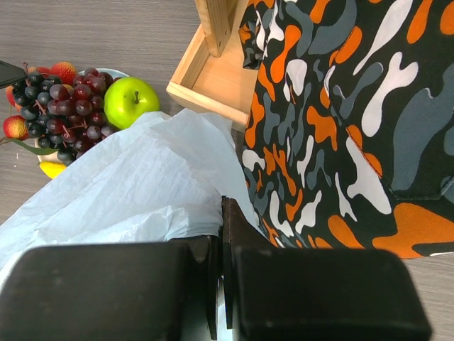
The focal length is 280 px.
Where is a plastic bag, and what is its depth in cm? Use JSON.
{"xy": [152, 184], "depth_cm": 15.8}
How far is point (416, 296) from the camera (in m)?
0.03
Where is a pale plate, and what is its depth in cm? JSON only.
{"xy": [50, 156], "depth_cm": 43.1}
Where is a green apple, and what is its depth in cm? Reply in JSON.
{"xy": [130, 97], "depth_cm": 37.5}
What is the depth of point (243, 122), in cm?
38.3
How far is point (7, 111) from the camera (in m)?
0.49
